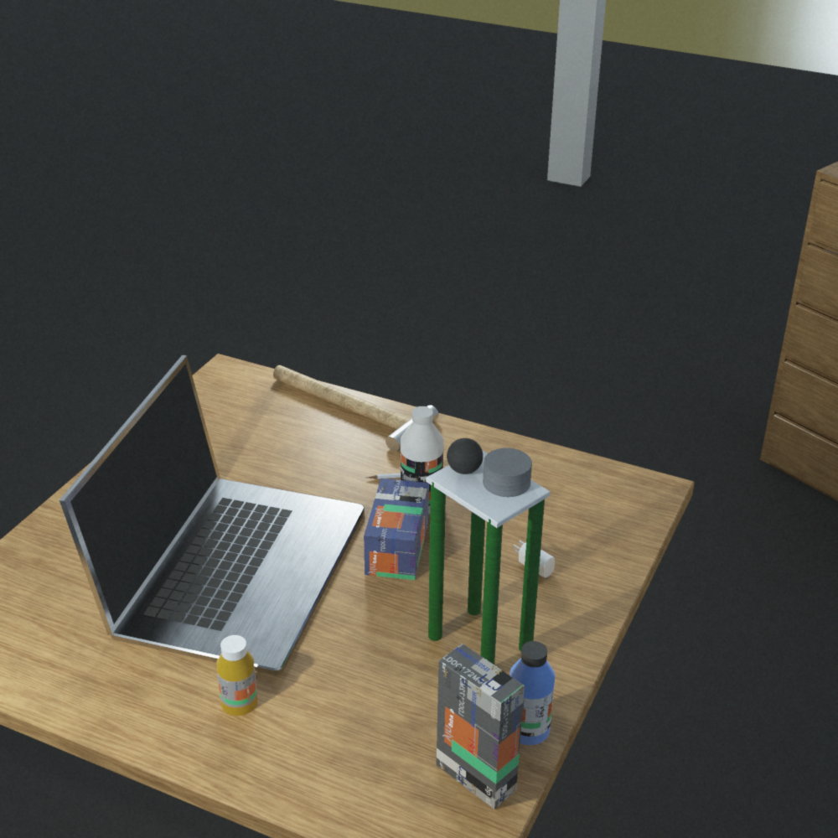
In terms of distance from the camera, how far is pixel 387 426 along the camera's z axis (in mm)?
2074

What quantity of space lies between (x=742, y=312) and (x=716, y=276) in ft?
0.756

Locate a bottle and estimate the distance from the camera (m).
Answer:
(421, 448), 1.821 m

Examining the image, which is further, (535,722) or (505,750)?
(535,722)

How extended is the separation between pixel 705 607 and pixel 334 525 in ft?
4.002

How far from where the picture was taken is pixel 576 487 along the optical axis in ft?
6.378

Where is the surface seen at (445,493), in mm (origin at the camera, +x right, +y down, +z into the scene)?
(31, 88, 1513)

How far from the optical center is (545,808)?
7.630ft

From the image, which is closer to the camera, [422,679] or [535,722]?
[535,722]

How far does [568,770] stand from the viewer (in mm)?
2398

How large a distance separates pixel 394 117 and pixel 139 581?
3.759 meters

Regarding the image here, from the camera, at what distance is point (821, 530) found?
9.830 ft

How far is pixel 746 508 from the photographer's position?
306.5 centimetres

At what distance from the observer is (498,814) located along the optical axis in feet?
4.714

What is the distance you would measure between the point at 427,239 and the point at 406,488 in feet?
8.321

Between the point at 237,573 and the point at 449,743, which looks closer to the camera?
the point at 449,743

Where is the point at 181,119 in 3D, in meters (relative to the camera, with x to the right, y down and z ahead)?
(-0.960, -1.211, 5.140)

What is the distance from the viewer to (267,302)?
12.750 feet
